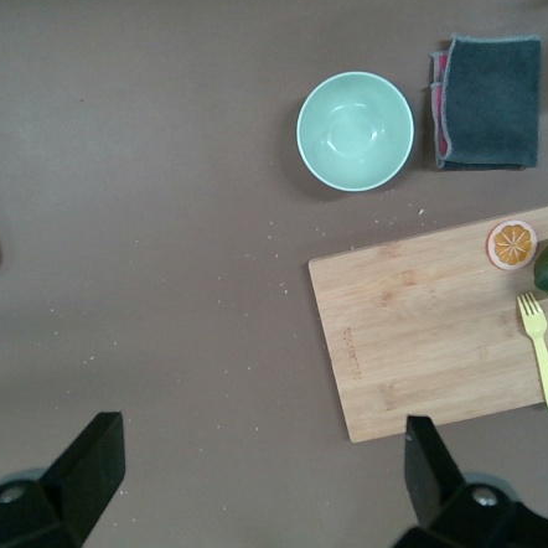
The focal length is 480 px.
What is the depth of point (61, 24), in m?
0.525
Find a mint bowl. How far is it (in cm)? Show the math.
Location: (353, 119)
Edges: (355, 72), (355, 191)
Apparent span = 191 − 72 = 119 px
Real span ≈ 12.1 cm
Distance from the camera = focal length × real span / apparent span = 480 × 12.1 / 119 = 48.8 cm
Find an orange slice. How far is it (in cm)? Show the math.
Location: (513, 238)
Edges: (487, 244), (537, 244)
Apparent span = 537 − 487 = 50 px
Real span ≈ 5.7 cm
Distance from the camera = focal length × real span / apparent span = 480 × 5.7 / 50 = 54.7 cm
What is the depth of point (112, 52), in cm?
53.0
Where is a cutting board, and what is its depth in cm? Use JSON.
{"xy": [425, 337], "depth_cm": 56.9}
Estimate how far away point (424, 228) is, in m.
0.560
